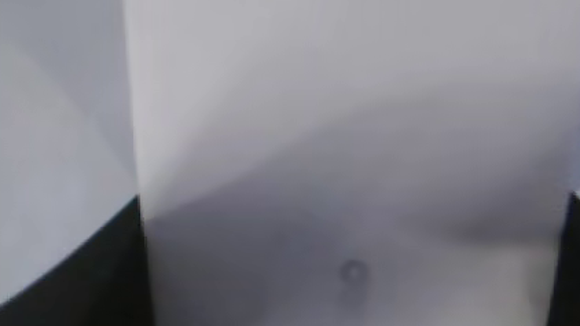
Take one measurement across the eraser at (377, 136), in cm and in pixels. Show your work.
Physical span ~ 6.0 cm
Endpoints: (134, 136), (572, 136)
Apparent span = 572 - 134 = 438 px
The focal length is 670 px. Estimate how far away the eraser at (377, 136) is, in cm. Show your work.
Depth = focal length * physical span / apparent span = 670 * 6.0 / 438 = 9.2 cm
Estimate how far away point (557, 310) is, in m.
0.10
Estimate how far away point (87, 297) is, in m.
0.08
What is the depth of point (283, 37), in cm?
8.7
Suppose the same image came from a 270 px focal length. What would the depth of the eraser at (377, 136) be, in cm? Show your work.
Depth = focal length * physical span / apparent span = 270 * 6.0 / 438 = 3.7 cm
